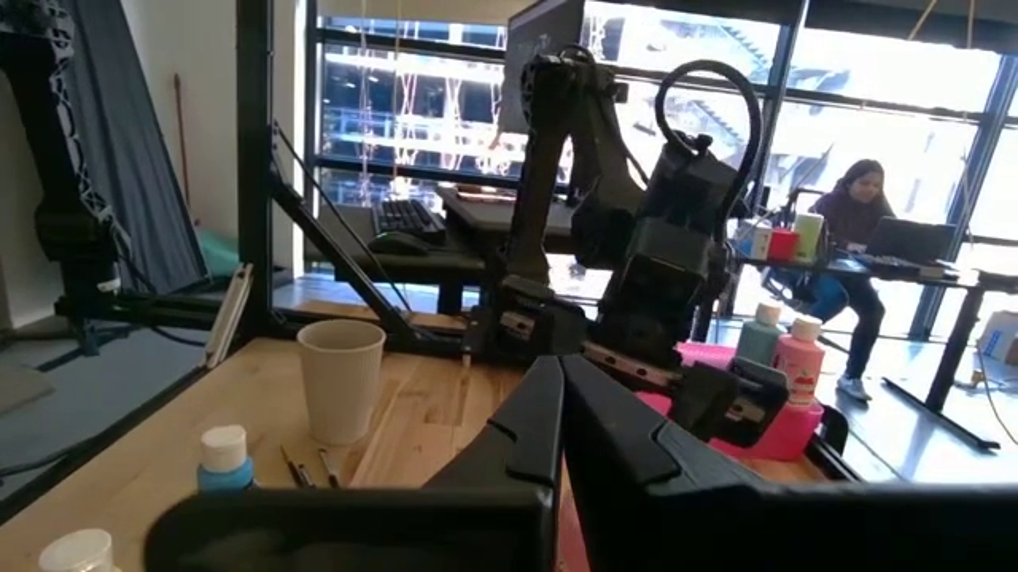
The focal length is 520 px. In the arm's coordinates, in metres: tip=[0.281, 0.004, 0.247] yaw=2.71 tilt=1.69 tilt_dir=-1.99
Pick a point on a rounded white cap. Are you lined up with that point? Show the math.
Rounded white cap: at (225, 439)
Going straight down, the gripper lands: below the image
Error right in the image: about -0.189 m
Error up in the image: about 0.203 m
Image right, in the arm's axes = (cos(yaw), sin(yaw)) = (cos(2.71), sin(2.71)) = (-0.908, 0.418)
Image up, in the arm's axes = (-sin(yaw), cos(yaw)) = (-0.418, -0.908)
Move = error right * image right + error up * image up = -0.189 * (-0.908, 0.418) + 0.203 * (-0.418, -0.908) = (0.087, -0.263) m
Target = tip + move = (0.281, 0.004) + (0.087, -0.263) = (0.368, -0.259) m
Length of the move = sqrt(0.087^2 + (-0.263)^2) = 0.277 m
Lined up (within 0.02 m)? 0.277 >= 0.02, so no
